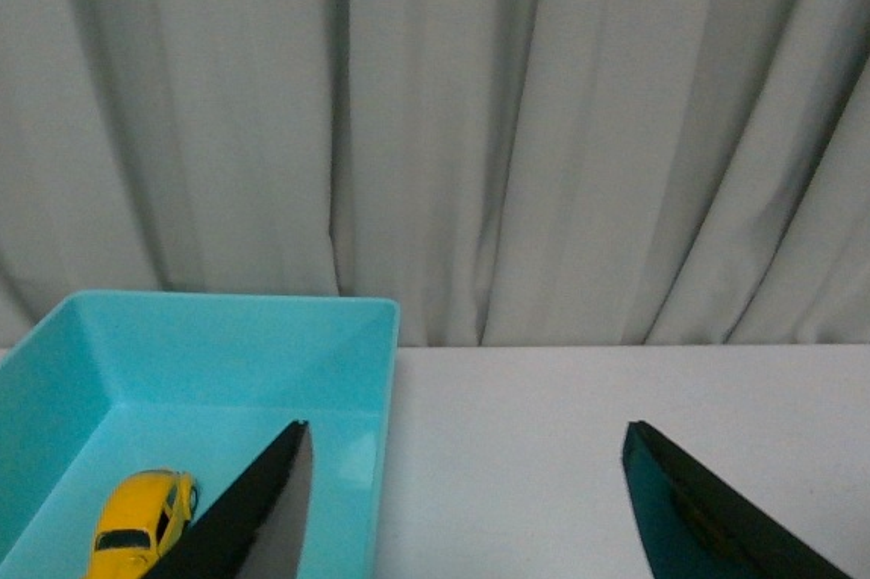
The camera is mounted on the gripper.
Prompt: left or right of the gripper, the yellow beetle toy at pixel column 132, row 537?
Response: Left

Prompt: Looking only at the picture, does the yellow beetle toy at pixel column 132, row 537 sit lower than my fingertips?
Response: Yes

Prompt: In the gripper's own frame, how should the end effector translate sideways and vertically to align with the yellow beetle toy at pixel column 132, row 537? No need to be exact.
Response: 16cm to the left, 21cm down

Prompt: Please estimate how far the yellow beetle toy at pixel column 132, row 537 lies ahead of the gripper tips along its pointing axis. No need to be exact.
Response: 14cm

